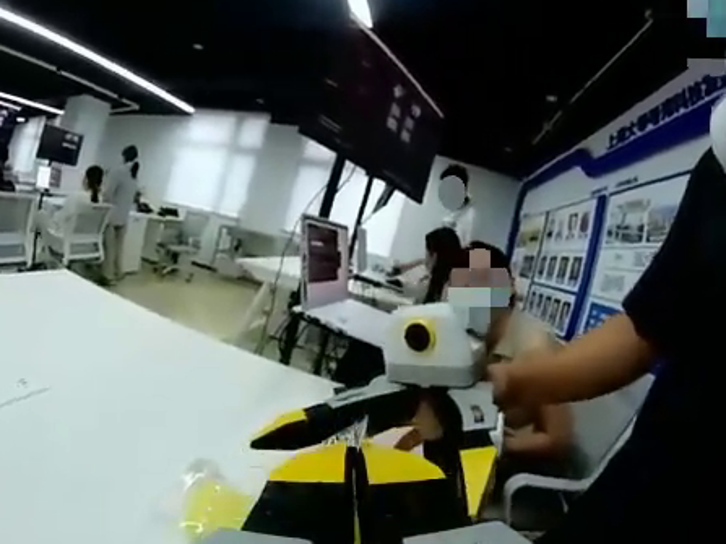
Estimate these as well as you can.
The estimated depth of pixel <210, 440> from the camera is 40.5 centimeters.
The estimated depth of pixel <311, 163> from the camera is 472.4 centimeters.
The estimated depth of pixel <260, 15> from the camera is 244.0 centimeters.
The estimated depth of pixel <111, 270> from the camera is 300.5 centimeters.
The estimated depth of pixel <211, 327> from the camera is 289.2 centimeters.
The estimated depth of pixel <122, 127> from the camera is 476.6 centimeters.
